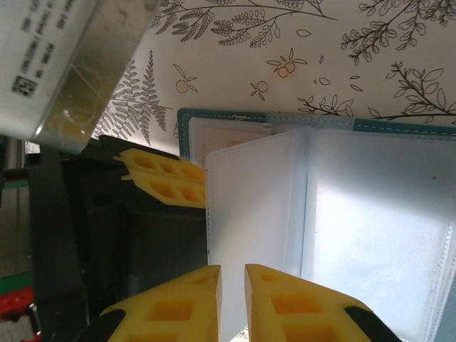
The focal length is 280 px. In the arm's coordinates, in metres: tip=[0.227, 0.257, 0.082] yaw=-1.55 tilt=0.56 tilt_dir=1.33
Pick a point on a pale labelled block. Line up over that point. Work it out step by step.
Pale labelled block: pixel (50, 64)
Where the gripper would land: (275, 230)
Error right in the image ≈ -0.019 m
Error up in the image ≈ 0.065 m
Image right, in the arm's axes = (cos(yaw), sin(yaw)) = (cos(-1.55), sin(-1.55)) = (0.021, -1.000)
Image up, in the arm's axes = (-sin(yaw), cos(yaw)) = (1.000, 0.021)
Move = error right × image right + error up × image up = -0.019 × (0.021, -1.000) + 0.065 × (1.000, 0.021) = (0.065, 0.020) m
New position = tip + move = (0.227, 0.257) + (0.065, 0.020) = (0.292, 0.277) m
Length of the move = √(0.065² + 0.020²) = 0.068 m
Lined up before the move (within 0.02 m)? 0.068 ≥ 0.02, so no
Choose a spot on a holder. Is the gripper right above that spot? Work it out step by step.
Holder: pixel (385, 127)
Where the gripper would land: (275, 230)
Error right in the image ≈ 0.036 m
Error up in the image ≈ 0.042 m
Image right, in the arm's axes = (cos(yaw), sin(yaw)) = (cos(-1.55), sin(-1.55)) = (0.021, -1.000)
Image up, in the arm's axes = (-sin(yaw), cos(yaw)) = (1.000, 0.021)
Move = error right × image right + error up × image up = 0.036 × (0.021, -1.000) + 0.042 × (1.000, 0.021) = (0.043, -0.035) m
New position = tip + move = (0.227, 0.257) + (0.043, -0.035) = (0.270, 0.222) m
Length of the move = √(0.043² + (-0.035)²) = 0.055 m
Lined up (within 0.02 m)? 0.055 ≥ 0.02, so no
